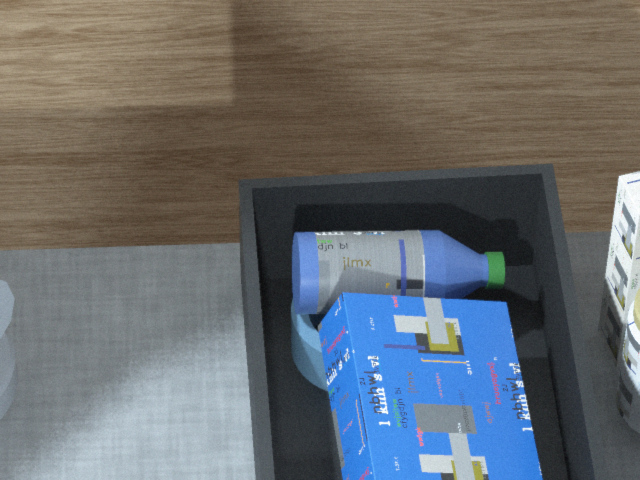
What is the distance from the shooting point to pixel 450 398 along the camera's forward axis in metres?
2.09

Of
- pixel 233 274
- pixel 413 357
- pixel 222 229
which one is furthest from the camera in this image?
pixel 222 229

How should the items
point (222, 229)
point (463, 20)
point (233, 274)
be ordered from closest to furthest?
point (233, 274) → point (463, 20) → point (222, 229)

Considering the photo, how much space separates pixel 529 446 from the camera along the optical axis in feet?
6.86

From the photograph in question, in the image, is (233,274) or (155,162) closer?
(233,274)

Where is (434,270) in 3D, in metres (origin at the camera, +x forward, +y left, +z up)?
(2.156, -0.092, -0.024)

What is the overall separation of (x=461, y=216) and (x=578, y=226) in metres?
0.60

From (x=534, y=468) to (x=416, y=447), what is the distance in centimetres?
9.9

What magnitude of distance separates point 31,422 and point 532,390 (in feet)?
1.35

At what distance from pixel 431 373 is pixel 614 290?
19.0 centimetres

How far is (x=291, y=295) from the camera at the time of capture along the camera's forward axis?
7.466ft

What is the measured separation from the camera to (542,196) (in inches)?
87.21

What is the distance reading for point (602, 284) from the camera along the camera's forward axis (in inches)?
90.16

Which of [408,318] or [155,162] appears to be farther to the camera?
[155,162]

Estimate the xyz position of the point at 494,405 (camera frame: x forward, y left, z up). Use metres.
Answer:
(2.098, -0.136, -0.129)

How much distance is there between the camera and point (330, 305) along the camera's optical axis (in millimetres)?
2159

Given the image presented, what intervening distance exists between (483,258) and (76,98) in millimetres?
607

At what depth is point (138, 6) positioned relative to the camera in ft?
8.36

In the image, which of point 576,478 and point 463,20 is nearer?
point 576,478

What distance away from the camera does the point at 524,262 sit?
2.30 m

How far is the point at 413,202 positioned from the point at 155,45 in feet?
1.51

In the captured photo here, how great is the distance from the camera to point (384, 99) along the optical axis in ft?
8.73

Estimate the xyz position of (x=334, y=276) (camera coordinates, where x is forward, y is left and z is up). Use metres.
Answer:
(2.147, -0.012, -0.029)
